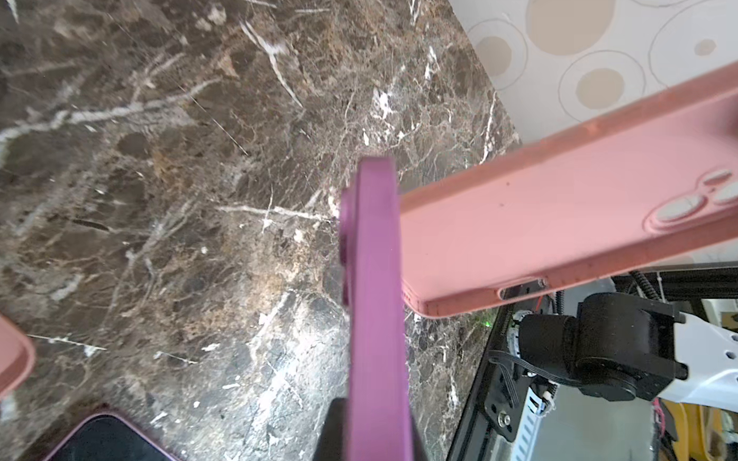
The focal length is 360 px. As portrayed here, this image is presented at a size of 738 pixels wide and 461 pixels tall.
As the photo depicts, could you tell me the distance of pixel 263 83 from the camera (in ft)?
0.877

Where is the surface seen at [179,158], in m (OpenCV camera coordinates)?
(-0.121, -0.043, 0.224)

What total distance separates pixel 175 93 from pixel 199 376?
0.549ft

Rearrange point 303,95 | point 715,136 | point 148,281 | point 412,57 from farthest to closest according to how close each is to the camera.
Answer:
point 412,57 → point 303,95 → point 148,281 → point 715,136

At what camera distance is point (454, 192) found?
0.408ft

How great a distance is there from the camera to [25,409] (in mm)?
169

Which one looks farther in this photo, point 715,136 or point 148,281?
point 148,281

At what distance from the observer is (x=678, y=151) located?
4.31 inches

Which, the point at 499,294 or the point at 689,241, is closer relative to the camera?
the point at 689,241

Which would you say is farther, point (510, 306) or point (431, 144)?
point (510, 306)

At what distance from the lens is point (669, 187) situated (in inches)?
4.80

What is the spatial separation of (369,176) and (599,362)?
0.358 meters

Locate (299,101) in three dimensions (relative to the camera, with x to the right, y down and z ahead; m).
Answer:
(-0.057, -0.099, 0.285)

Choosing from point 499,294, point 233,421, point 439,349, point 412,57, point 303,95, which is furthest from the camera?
point 412,57

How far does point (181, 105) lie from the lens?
22.8cm

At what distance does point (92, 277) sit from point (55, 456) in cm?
7.9

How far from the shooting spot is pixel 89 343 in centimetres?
18.6

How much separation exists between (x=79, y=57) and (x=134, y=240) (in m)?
0.101

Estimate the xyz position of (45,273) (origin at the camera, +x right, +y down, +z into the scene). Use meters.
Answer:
(-0.163, 0.020, 0.178)

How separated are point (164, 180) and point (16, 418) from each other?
0.127 metres

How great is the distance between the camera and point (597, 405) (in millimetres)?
561

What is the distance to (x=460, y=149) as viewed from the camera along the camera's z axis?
1.385 feet

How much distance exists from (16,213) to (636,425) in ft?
2.845
